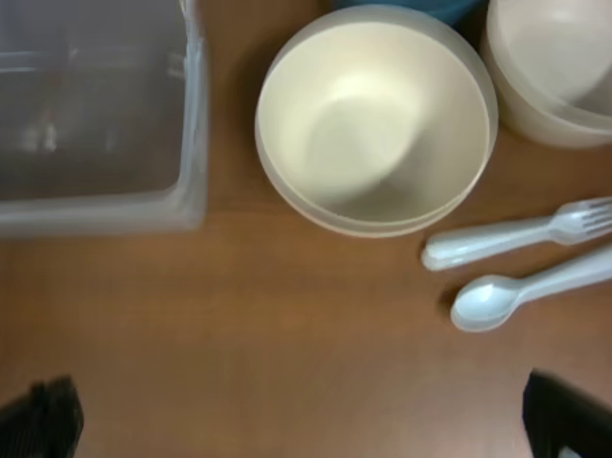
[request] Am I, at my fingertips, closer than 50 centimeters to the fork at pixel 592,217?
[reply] Yes
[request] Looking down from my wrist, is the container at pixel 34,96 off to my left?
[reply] Yes
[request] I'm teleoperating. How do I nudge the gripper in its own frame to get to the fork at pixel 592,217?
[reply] Right: 24.8 centimeters; down: 6.0 centimeters; forward: 26.4 centimeters
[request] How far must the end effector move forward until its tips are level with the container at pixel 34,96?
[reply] 34.9 centimeters
